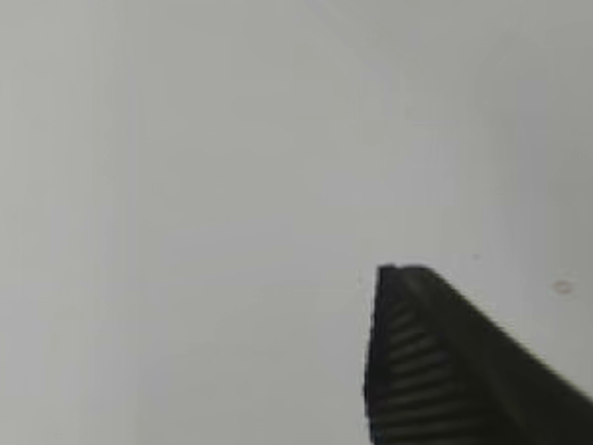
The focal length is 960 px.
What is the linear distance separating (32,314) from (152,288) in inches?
1.82

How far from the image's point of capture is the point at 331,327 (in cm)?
37.3

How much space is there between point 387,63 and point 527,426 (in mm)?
378

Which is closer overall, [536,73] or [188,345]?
[188,345]

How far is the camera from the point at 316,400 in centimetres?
35.6

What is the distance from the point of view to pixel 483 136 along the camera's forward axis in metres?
0.43

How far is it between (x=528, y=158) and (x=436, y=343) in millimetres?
343

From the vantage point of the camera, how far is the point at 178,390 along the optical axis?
1.142 feet

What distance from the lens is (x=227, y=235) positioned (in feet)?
1.28

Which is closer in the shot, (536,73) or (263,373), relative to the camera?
(263,373)

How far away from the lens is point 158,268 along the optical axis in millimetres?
374

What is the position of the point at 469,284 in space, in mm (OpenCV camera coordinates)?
(66, 23, 389)

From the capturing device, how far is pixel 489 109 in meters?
0.44

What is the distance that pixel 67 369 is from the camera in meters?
0.35

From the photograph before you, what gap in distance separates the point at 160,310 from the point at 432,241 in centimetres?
11.4

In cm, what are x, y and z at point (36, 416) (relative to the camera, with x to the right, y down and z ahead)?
(-9.0, 6.7, 33.5)

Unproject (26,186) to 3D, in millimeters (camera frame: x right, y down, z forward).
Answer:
(-110, -14, 387)

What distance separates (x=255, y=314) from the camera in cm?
37.1

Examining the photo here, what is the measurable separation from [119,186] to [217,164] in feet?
0.14

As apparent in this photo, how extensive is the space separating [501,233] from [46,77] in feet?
0.67
